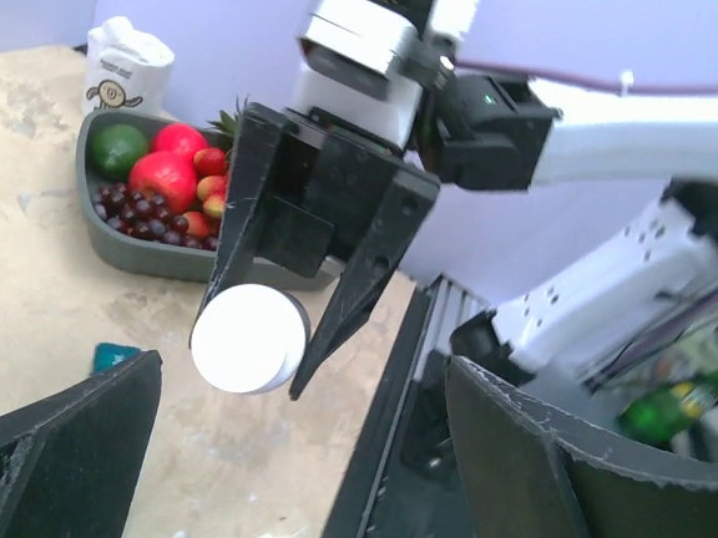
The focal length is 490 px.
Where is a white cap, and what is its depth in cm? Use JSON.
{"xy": [251, 331], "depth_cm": 19.6}
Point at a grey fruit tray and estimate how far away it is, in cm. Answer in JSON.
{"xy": [126, 253], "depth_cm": 49.8}
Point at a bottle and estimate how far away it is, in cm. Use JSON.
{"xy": [672, 409], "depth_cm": 71.9}
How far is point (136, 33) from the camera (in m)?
0.630
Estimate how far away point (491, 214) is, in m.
0.765
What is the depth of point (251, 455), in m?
0.457
